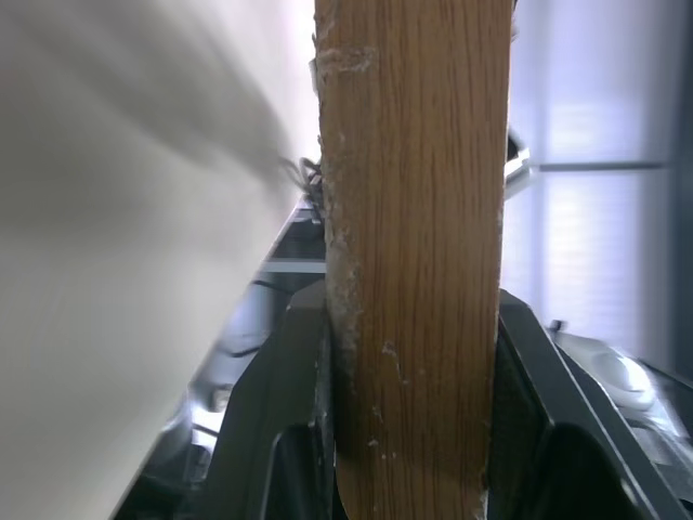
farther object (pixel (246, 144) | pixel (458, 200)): Pixel (246, 144)
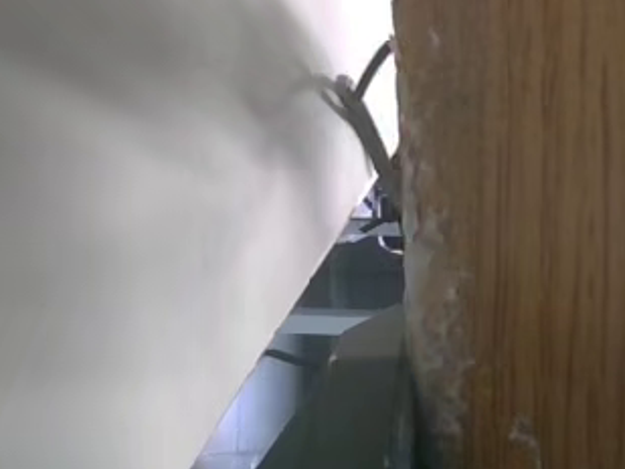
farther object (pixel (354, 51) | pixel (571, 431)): Pixel (354, 51)
